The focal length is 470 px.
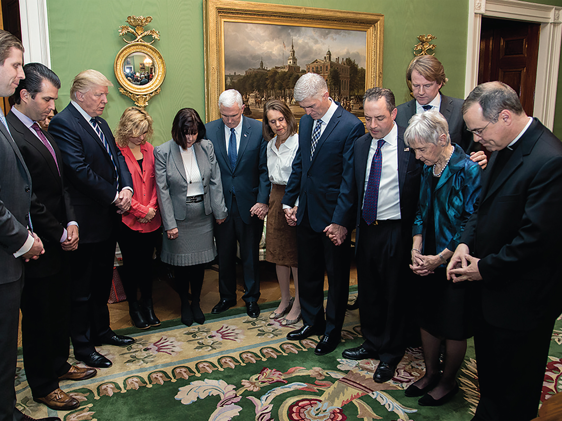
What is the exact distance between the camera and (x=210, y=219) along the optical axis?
3898mm

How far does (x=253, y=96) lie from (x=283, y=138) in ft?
6.39

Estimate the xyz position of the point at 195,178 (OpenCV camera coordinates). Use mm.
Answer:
(-677, -252, 3695)

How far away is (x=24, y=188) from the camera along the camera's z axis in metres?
2.20

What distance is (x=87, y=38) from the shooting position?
456 centimetres

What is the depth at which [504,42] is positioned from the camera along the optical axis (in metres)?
7.67

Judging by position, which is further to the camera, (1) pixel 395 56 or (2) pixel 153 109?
(1) pixel 395 56

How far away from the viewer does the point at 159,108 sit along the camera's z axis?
4992 millimetres

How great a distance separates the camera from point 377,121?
2.90 m

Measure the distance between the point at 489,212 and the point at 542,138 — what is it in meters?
0.38

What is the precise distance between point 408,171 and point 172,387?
200 cm

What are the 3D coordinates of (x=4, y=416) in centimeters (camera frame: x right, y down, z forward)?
(-131, 97, 217)

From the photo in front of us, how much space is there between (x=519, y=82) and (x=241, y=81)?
4.81 m

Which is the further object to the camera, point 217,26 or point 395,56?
point 395,56

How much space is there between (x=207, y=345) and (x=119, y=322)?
3.15 feet

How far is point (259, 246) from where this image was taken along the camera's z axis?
424 centimetres

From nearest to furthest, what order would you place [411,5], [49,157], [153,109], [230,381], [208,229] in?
[49,157] → [230,381] → [208,229] → [153,109] → [411,5]

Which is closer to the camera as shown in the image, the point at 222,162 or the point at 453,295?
the point at 453,295

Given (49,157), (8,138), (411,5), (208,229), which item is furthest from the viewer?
(411,5)

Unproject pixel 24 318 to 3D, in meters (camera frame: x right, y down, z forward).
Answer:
(-1.42, 0.60, 2.55)

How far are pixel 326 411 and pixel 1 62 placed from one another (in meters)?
2.44

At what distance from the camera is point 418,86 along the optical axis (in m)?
3.44

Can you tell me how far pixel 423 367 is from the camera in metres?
3.21
